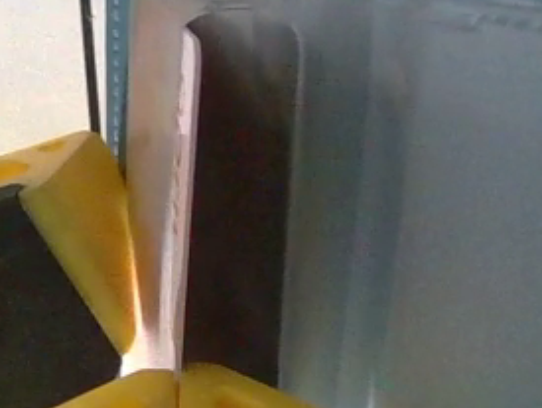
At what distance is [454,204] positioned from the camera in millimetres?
95

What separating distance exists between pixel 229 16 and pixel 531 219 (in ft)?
0.127

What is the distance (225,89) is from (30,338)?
0.174ft

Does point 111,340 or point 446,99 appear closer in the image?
point 446,99

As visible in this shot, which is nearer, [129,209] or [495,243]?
[495,243]

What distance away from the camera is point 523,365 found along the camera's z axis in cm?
9.4

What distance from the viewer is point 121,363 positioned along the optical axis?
0.128 meters

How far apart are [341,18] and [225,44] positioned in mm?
24

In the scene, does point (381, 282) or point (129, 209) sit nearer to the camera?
point (381, 282)

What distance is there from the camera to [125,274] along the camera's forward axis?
0.416 ft

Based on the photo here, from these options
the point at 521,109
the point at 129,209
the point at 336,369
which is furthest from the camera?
the point at 129,209

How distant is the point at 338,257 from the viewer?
108 mm

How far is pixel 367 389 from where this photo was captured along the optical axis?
0.110 m

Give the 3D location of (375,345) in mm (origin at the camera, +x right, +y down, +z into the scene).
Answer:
(13, 18, 107)

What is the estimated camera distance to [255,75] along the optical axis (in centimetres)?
8.6

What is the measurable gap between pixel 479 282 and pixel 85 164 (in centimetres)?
6.7

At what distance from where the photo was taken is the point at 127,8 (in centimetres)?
14.3

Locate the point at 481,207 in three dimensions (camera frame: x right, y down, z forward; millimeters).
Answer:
(23, 0, 92)

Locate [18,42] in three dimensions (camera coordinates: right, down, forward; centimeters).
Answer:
(-6.0, -3.8, 17.6)

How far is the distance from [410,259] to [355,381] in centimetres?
2.1

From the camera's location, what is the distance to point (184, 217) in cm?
8.8

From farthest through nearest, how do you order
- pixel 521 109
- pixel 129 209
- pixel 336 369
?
pixel 129 209 → pixel 336 369 → pixel 521 109

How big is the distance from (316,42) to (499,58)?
24 mm
